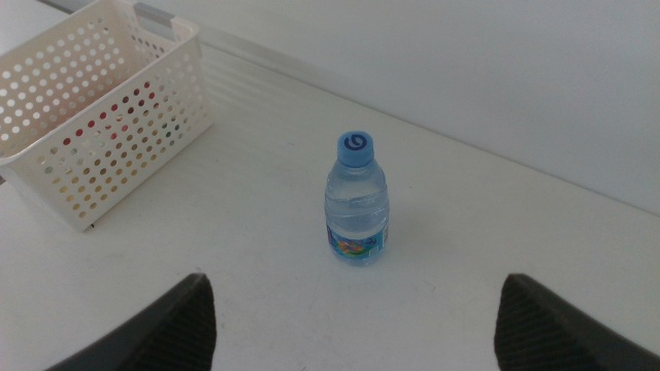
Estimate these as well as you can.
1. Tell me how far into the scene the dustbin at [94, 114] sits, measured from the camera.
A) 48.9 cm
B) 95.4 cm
A
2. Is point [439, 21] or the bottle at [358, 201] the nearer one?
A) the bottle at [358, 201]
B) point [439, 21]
A
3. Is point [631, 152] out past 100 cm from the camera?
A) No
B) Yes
A
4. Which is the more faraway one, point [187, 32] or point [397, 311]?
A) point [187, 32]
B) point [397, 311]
A
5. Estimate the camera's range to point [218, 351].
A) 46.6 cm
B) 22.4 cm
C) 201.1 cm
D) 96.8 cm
A
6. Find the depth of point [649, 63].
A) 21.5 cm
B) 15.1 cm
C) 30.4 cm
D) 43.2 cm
D
